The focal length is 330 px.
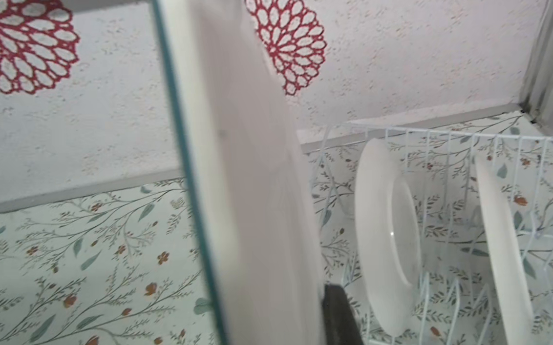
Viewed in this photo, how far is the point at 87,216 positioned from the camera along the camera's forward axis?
0.58 meters

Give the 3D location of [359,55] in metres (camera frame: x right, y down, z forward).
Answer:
(0.137, -0.180, 0.506)

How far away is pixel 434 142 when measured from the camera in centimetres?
52.4

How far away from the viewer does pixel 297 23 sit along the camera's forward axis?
467 millimetres

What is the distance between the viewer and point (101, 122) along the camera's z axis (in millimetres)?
569

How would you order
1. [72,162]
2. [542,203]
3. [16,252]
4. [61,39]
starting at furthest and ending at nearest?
1. [72,162]
2. [16,252]
3. [61,39]
4. [542,203]

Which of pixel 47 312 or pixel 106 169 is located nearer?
pixel 47 312

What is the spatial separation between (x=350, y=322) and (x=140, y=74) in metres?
0.52

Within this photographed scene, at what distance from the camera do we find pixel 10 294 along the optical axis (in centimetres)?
50.9

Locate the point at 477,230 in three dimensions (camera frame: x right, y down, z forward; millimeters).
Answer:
(261, 68, 413)

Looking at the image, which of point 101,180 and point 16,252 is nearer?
point 16,252

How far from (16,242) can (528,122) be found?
0.84 m

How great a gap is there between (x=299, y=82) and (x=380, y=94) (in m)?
0.15

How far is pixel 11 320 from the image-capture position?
0.48m

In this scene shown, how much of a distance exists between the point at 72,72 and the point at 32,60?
1.93 inches

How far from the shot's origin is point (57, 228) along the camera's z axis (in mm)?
572

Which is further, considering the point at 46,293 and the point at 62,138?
the point at 62,138

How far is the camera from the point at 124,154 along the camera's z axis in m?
0.62

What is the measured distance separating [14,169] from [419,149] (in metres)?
0.69

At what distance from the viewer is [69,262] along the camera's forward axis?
523mm

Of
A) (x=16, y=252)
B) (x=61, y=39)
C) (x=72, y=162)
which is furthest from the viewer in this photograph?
(x=72, y=162)

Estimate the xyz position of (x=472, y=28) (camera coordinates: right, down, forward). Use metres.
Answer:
(0.320, -0.220, 0.476)
